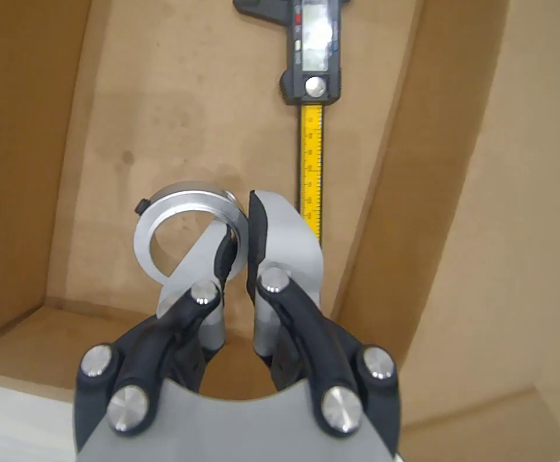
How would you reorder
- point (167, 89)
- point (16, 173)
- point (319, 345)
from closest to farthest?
point (319, 345)
point (16, 173)
point (167, 89)

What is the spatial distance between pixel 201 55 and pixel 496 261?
0.201m

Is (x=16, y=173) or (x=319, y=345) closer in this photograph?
(x=319, y=345)

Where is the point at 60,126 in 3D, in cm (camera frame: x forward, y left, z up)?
(14.6, 13.1, 6.2)

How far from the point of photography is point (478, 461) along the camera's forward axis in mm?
162

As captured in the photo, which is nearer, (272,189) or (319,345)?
(319,345)

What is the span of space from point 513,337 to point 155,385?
8.61 inches

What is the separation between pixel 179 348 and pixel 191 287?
18 millimetres

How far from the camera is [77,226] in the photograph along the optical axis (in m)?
0.161

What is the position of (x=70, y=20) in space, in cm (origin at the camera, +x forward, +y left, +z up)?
(13.2, 11.7, 11.9)

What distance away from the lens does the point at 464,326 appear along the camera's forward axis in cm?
15.8

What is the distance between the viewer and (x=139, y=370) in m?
0.061

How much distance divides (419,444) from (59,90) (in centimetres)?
28.2

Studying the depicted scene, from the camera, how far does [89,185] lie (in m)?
0.159

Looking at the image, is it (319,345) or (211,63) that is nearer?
(319,345)

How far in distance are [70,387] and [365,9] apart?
26.4 centimetres

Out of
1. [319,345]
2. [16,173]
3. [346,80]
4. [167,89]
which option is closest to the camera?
[319,345]

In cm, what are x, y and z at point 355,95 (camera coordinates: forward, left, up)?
(18.1, -4.8, 8.7)

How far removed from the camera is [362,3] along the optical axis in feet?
0.561

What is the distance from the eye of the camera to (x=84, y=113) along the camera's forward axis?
0.493ft

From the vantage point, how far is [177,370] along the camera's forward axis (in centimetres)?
7.3

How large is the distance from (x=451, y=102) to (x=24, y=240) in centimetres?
24.1

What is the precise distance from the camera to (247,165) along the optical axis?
0.580ft
